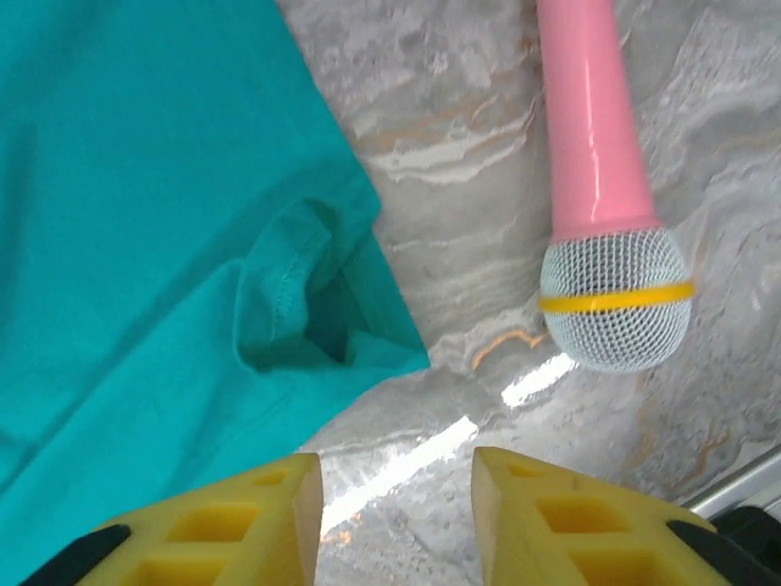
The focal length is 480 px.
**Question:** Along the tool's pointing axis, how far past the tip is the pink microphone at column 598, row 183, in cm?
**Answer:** 8.9 centimetres along the approach axis.

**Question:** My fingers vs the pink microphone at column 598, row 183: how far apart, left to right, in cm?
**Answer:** My estimate is 6.8 centimetres to the right.

